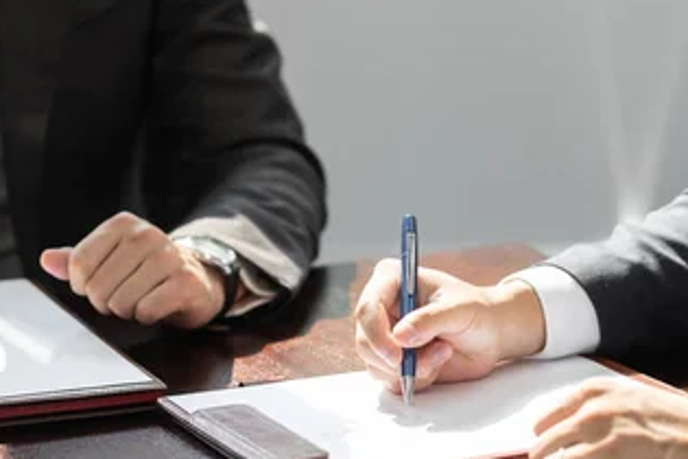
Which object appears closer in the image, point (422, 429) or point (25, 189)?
point (422, 429)

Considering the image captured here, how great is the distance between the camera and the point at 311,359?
1786mm

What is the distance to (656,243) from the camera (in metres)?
1.89

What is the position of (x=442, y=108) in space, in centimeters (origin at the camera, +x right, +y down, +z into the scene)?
(19, -24, 348)

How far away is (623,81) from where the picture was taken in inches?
138

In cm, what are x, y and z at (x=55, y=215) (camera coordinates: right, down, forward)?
(-40, -2, 247)

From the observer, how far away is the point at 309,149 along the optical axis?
2396 millimetres

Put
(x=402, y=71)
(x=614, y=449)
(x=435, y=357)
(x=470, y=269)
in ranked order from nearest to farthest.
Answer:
1. (x=614, y=449)
2. (x=435, y=357)
3. (x=470, y=269)
4. (x=402, y=71)

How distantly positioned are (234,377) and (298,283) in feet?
1.05

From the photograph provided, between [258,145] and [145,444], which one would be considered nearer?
[145,444]

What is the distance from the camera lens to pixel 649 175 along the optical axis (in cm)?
353

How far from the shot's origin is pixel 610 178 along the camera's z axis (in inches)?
140

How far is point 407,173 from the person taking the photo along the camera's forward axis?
3501 millimetres

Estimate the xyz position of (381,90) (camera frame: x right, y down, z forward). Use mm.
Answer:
(72, -269, 3447)

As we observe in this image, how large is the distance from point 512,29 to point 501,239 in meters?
0.42

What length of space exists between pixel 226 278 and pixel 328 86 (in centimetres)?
153

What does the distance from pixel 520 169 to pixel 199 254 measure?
167 centimetres

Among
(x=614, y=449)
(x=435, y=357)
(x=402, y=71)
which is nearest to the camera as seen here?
(x=614, y=449)

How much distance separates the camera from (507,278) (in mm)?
1807

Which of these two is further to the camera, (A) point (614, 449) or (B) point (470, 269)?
(B) point (470, 269)

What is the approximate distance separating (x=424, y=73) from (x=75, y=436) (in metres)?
1.99

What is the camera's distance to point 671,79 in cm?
348

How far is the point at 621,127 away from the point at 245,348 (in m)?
1.83
